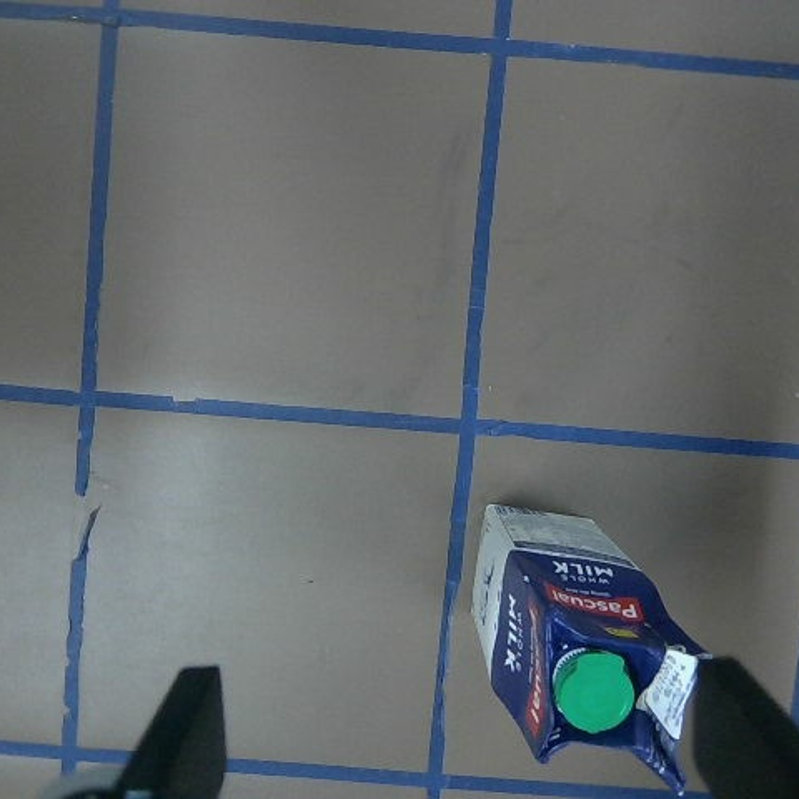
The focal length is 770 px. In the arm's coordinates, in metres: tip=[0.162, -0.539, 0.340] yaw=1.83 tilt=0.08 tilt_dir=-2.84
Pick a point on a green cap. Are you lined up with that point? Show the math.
Green cap: at (595, 689)
Going straight down, the gripper lands at: (419, 481)
Error right in the picture ≈ 0.067 m
Error up in the picture ≈ -0.062 m
Picture right, in the arm's axes = (cos(yaw), sin(yaw)) = (cos(1.83), sin(1.83)) = (-0.256, 0.967)
Picture up, in the arm's axes = (-sin(yaw), cos(yaw)) = (-0.967, -0.256)
Move = error right × picture right + error up × picture up = 0.067 × (-0.256, 0.967) + (-0.062) × (-0.967, -0.256) = (0.043, 0.081) m
Target = tip + move = (0.162, -0.539) + (0.043, 0.081) = (0.205, -0.458) m
Distance to move = √(0.043² + 0.081²) = 0.092 m
Lined up (within 0.02 m)? 0.092 ≥ 0.02, so no
